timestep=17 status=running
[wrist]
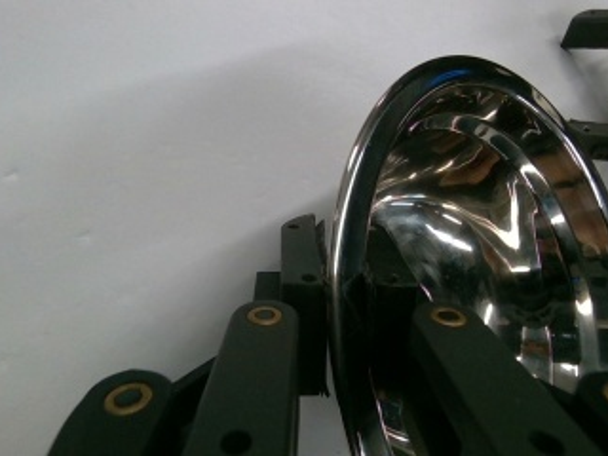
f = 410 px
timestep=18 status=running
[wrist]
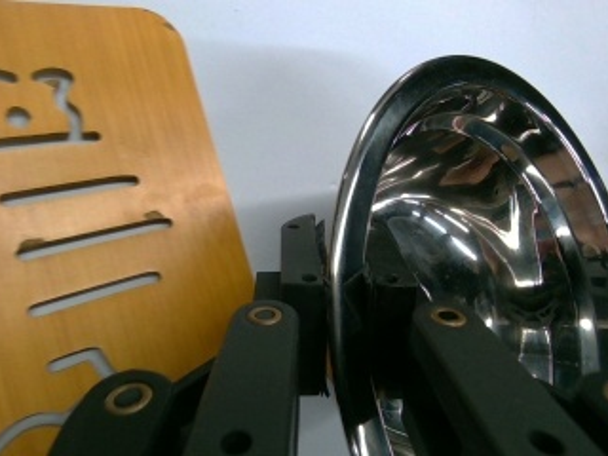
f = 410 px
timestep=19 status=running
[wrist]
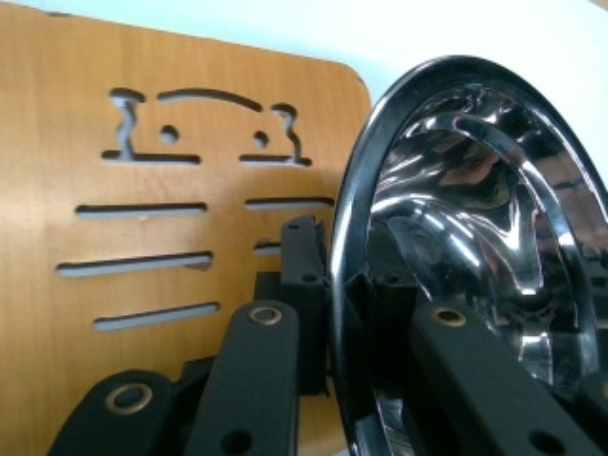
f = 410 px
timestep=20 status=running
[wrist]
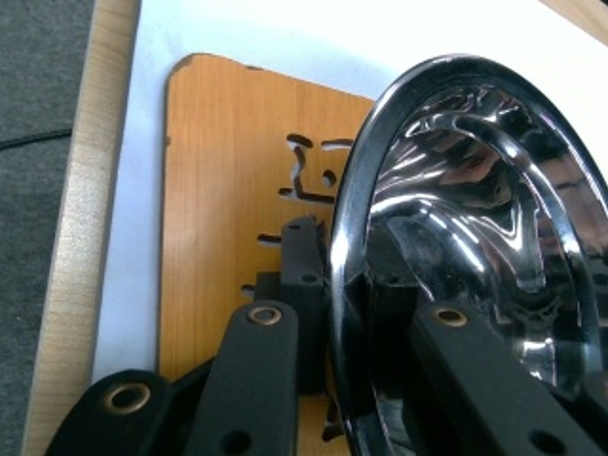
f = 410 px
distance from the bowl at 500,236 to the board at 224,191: 4.4 in
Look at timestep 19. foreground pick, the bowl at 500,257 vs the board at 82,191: the board
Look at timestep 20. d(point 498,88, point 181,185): 4.2 in
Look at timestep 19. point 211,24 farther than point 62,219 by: 1.6 in
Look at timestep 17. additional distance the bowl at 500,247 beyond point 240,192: 1.0 in
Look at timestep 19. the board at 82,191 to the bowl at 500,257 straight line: 6.0 in
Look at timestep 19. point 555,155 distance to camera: 6.4 in
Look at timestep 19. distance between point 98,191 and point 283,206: 2.3 in
